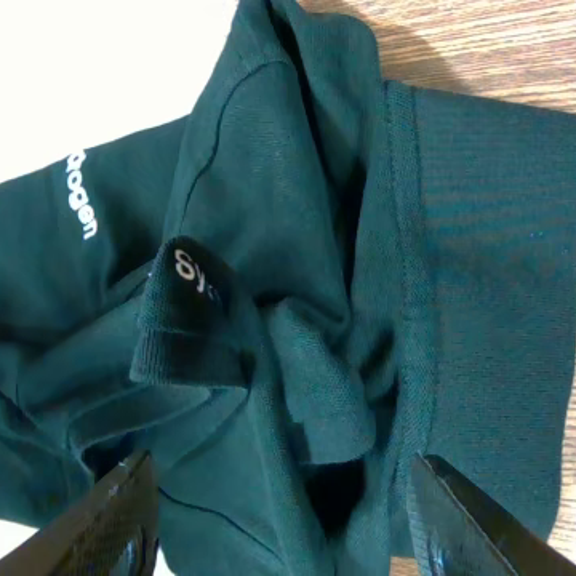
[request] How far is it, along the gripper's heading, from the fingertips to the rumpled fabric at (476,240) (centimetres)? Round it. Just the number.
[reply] 10
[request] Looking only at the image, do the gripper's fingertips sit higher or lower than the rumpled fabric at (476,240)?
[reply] lower
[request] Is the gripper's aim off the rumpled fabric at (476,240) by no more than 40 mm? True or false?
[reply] false
